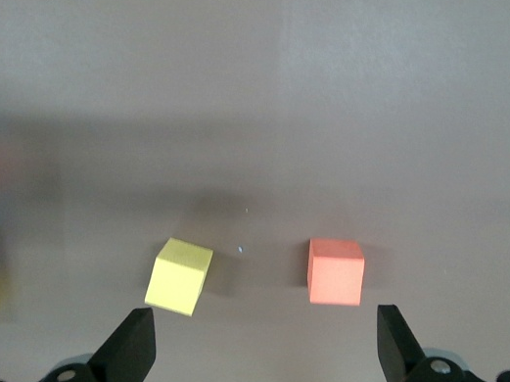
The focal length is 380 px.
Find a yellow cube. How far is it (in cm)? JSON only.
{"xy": [181, 265], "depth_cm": 44.9}
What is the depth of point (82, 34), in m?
0.441
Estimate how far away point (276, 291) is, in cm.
52.3
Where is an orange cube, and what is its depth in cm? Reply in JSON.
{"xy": [335, 261], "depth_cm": 44.9}
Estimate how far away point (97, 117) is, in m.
0.464
